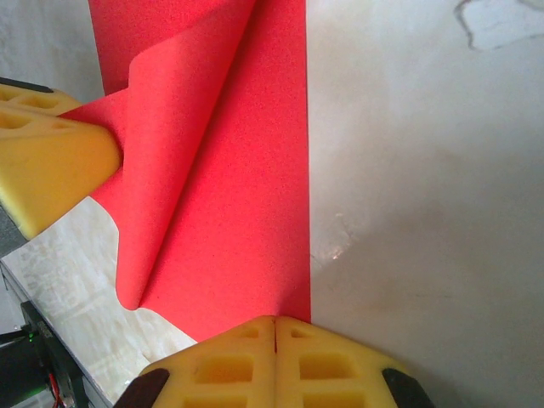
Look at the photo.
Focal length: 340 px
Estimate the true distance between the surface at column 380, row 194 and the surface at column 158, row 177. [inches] Roughly 2.3in
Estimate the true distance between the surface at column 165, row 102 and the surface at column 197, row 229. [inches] Roughly 1.7in
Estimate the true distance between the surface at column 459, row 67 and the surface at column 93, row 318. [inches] Roughly 10.1in
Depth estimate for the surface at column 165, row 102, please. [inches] Roughly 3.0in
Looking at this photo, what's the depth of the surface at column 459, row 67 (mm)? Roughly 50mm
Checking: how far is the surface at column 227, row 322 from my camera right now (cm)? Roughly 10.9cm
